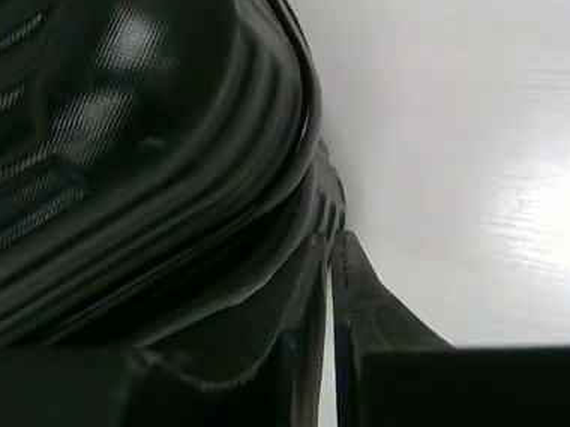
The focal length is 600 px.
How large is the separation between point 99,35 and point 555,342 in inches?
9.86

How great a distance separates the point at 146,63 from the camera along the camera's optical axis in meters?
0.173

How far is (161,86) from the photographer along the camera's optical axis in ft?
0.573

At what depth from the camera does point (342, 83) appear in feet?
1.235

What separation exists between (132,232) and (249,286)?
6.2 centimetres

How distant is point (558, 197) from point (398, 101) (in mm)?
111

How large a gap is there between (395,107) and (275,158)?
0.534 ft

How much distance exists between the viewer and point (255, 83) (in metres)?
0.195

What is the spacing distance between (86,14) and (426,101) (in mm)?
227

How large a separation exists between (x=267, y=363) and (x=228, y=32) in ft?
0.431

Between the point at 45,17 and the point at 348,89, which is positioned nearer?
the point at 45,17

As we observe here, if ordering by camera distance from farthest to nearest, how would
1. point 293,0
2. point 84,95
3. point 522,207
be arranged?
point 293,0 → point 522,207 → point 84,95

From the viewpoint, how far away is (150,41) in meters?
0.174

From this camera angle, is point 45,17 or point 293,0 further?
point 293,0

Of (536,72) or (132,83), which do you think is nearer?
(132,83)

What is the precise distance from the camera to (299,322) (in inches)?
3.64

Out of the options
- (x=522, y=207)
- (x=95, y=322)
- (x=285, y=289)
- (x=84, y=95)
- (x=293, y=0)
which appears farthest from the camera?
(x=293, y=0)

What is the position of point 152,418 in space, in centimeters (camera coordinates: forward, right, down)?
(3.6, -0.7, 1.2)

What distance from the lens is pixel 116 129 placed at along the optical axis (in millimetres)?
174

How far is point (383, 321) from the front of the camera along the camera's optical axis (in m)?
0.090

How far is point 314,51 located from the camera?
0.391m

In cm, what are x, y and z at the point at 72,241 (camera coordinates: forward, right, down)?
(19.5, -6.6, 0.8)

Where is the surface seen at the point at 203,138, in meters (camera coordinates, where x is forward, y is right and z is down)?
(0.185, -0.025, -0.024)
